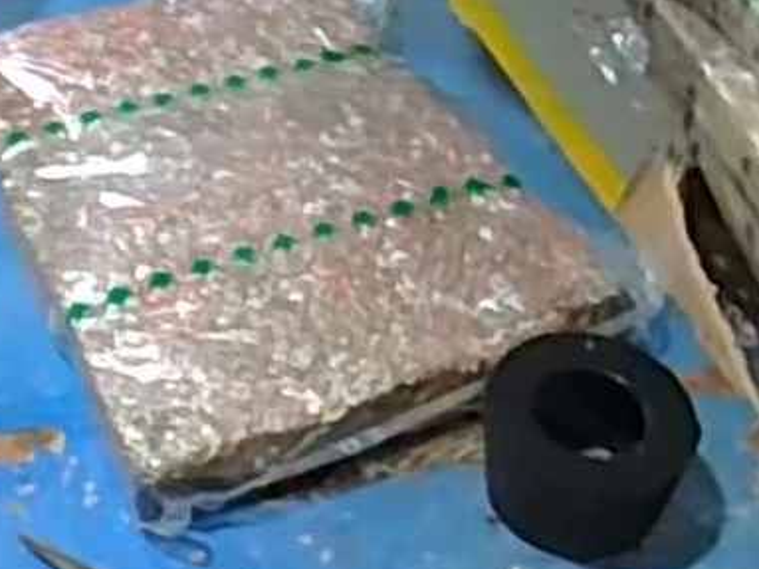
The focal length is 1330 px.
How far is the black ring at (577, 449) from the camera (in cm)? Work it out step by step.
Edge pixels: (587, 334), (589, 566)
Real size ≈ 13.5 cm
Size in pixels = √((589 − 587)² + (566 − 334)²) = 232 px
Distance from the camera = focal length × real size / size in pixels = 1330 × 13.5 / 232 = 77.4 cm
